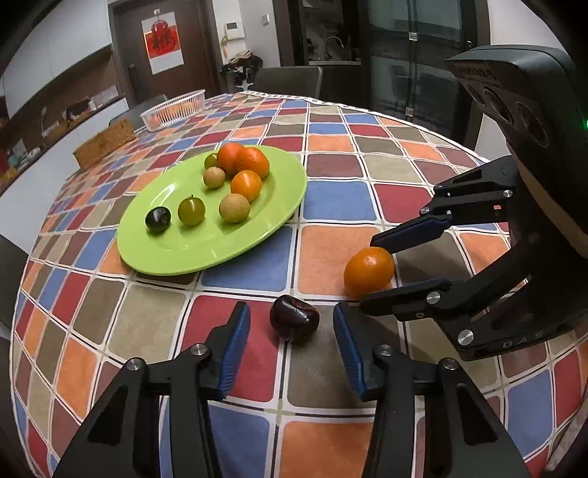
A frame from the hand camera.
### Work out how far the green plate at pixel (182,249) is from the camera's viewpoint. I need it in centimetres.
17.7

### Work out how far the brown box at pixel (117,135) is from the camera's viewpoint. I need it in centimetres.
56.4

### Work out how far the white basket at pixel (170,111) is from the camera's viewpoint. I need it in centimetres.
58.6

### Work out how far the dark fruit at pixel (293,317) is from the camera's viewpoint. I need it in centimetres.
12.2

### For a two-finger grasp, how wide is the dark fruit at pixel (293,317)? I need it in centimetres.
2.8

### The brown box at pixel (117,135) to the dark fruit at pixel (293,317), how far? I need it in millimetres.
903

